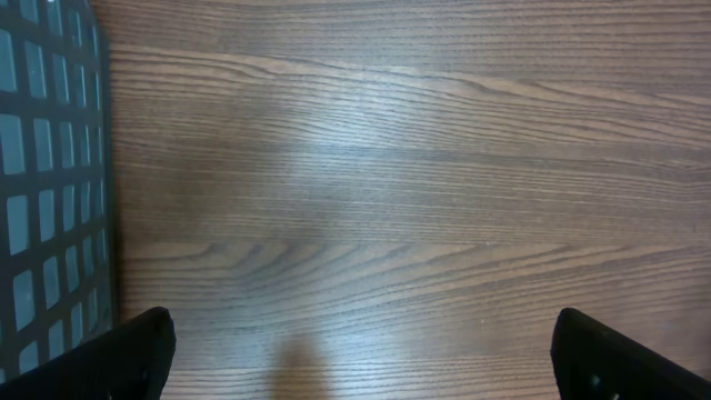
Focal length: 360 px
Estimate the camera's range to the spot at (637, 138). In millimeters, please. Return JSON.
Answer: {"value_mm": 375}
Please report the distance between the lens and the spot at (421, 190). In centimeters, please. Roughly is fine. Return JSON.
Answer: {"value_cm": 34}
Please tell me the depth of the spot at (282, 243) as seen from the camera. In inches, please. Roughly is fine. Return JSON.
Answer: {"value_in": 13}
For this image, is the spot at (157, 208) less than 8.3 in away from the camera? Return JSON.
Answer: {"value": false}
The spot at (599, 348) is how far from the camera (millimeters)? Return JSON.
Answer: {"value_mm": 72}
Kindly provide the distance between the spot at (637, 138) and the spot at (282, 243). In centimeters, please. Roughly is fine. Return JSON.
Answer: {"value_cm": 38}
